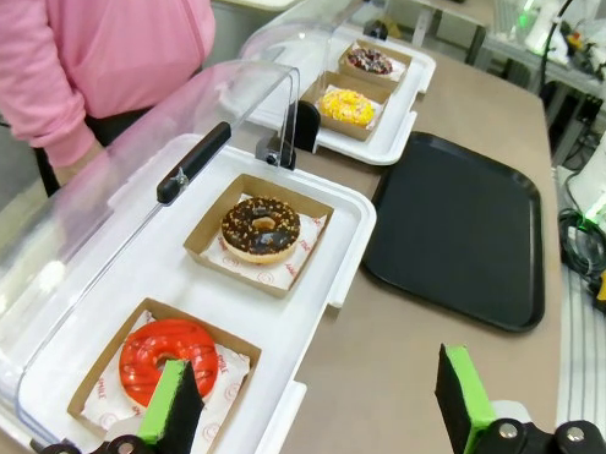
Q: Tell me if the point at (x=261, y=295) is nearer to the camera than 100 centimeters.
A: Yes.
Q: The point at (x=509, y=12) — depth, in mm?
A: 1848 millimeters.
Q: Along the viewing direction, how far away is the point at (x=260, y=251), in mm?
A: 479 millimeters.
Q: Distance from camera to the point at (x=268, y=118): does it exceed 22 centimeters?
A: Yes.
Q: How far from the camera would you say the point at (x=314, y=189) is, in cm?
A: 56.9 centimeters.
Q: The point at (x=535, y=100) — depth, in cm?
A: 94.8 centimeters.
